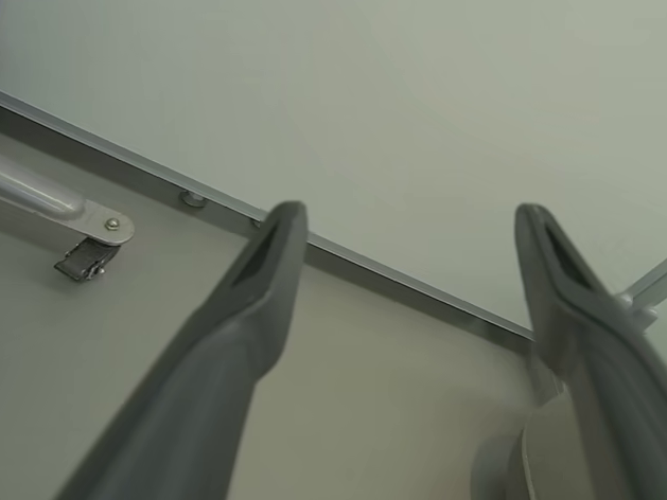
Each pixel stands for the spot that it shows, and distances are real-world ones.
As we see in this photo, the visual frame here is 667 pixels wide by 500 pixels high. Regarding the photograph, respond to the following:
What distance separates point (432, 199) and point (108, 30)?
44.7 centimetres

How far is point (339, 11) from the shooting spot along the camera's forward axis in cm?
53.7

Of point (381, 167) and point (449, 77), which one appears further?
point (381, 167)

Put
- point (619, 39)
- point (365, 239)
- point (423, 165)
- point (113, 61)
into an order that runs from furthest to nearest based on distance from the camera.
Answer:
point (365, 239), point (423, 165), point (113, 61), point (619, 39)

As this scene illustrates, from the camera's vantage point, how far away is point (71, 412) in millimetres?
548

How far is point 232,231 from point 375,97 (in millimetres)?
325

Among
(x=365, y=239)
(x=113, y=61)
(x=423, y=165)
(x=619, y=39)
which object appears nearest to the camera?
(x=619, y=39)

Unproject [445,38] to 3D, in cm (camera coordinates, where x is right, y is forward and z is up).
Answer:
(12.8, 55.0, 24.0)

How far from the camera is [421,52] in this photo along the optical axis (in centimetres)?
56.2

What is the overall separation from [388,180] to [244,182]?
0.195m

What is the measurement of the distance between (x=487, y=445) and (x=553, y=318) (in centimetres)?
78.7

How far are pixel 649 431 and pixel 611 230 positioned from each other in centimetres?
77.4

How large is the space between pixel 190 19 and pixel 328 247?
0.368 metres

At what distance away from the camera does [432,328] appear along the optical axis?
2.931 ft

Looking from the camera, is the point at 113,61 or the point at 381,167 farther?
the point at 381,167

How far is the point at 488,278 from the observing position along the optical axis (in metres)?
0.810

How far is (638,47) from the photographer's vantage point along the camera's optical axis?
1.767ft

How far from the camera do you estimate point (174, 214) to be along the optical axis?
0.767 m

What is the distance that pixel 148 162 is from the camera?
2.277ft

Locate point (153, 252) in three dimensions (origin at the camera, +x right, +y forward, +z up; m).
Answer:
(-0.233, 0.711, -0.001)

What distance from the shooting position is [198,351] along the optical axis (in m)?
0.077

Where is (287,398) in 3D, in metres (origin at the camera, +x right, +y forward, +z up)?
(-0.053, 0.673, -0.183)

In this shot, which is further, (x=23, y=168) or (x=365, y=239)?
(x=365, y=239)
